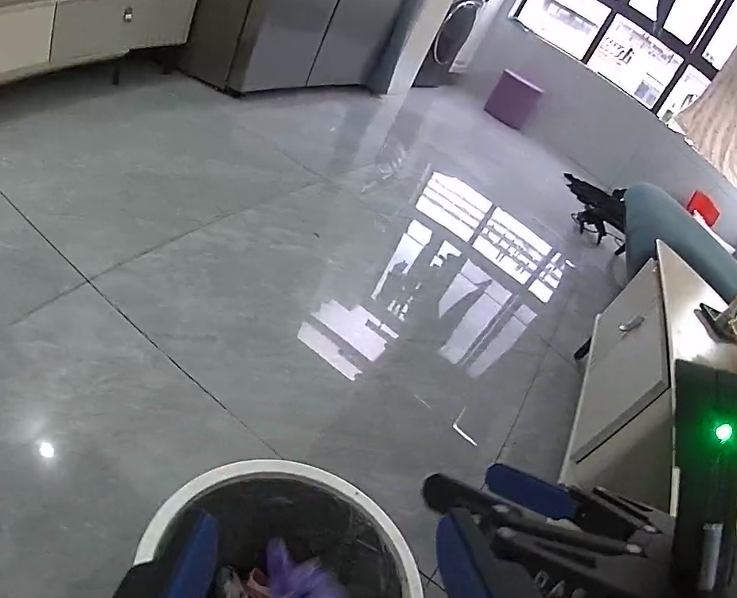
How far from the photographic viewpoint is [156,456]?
2.050 ft

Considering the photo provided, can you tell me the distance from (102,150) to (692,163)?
3.507 metres

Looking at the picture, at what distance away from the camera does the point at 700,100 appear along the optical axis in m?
2.676

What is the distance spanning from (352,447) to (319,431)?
6.0 cm

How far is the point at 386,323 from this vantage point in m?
1.051

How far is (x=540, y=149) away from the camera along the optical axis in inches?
121.77

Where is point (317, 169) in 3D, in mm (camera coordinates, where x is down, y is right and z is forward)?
(-400, -147, 1463)

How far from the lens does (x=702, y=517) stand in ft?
0.428

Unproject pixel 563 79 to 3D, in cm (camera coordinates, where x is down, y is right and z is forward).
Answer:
(-164.3, 141.2, 310.5)

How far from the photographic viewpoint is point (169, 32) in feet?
4.976

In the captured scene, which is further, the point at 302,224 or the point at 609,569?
the point at 302,224

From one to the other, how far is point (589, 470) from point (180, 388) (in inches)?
27.12

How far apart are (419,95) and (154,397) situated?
2539 millimetres

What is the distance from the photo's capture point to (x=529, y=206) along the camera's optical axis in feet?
6.767

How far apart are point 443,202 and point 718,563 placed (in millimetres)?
1607

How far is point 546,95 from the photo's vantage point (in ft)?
10.543

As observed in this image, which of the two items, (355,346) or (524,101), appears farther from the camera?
(524,101)

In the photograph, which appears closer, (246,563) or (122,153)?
(246,563)

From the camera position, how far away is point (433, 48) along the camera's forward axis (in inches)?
106.00

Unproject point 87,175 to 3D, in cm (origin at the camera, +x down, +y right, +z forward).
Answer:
(-33.6, -67.7, 104.4)

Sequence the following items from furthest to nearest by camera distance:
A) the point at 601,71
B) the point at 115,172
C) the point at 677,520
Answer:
the point at 601,71 > the point at 115,172 > the point at 677,520

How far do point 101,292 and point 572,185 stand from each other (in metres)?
2.547

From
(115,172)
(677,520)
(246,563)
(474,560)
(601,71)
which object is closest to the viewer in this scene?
(474,560)
